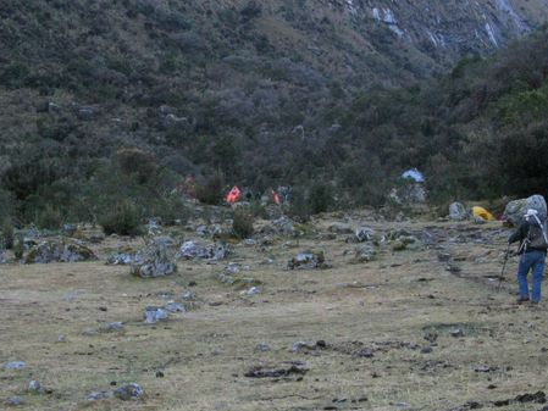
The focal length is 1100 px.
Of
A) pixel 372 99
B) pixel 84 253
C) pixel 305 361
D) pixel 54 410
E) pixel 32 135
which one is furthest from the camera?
pixel 372 99

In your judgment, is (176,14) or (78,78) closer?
(78,78)

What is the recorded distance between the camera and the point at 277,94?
2774 inches

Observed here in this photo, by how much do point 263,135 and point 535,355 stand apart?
168 feet

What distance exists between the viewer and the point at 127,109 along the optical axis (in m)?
62.6

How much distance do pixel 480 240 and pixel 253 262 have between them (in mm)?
5929

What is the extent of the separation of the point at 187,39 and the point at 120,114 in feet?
54.6

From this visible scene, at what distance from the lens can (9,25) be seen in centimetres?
6652

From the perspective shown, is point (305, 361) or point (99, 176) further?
point (99, 176)

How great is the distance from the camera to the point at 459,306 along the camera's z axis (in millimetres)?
13523

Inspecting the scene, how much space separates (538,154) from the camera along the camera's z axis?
34.0m

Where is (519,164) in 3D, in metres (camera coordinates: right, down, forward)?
(7.85, -1.33, 34.64)

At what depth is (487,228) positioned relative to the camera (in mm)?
26887

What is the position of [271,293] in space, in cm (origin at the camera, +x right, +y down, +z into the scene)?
(-3, 127, 1601)

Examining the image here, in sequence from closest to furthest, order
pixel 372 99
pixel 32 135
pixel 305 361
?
pixel 305 361, pixel 32 135, pixel 372 99

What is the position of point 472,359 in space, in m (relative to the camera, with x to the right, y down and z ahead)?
(1.79, 1.39, 9.81)

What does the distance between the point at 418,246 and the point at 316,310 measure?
869cm

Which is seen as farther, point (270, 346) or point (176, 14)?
point (176, 14)

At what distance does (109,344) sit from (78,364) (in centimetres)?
114

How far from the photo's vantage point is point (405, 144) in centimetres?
5458

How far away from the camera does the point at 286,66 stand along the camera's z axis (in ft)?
259

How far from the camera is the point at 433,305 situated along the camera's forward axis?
13.8m

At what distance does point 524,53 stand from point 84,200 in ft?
98.3
